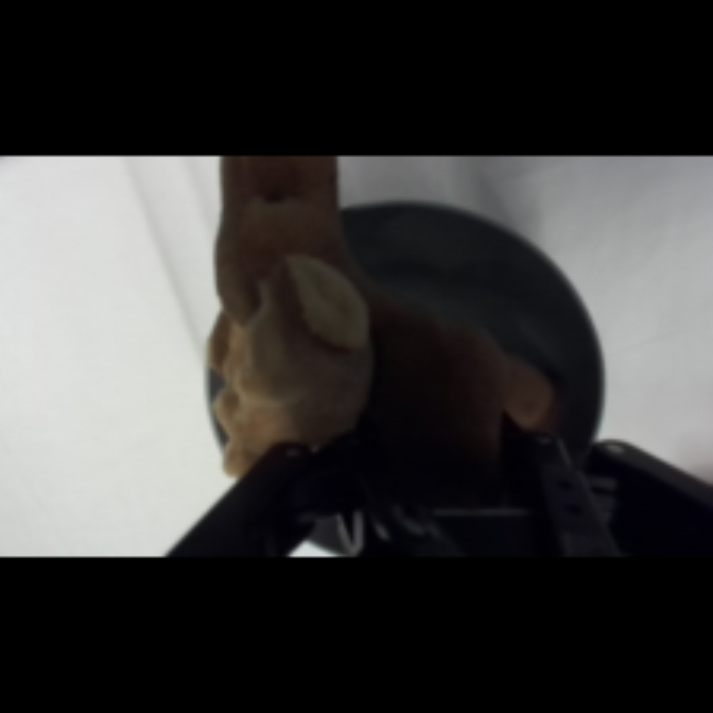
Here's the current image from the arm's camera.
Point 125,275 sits 238 mm from the camera.
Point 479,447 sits 113 mm from the camera.
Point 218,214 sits 220 mm from the camera.
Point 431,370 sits 115 mm from the camera.
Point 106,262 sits 238 mm from the camera.
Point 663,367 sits 210 mm from the camera.
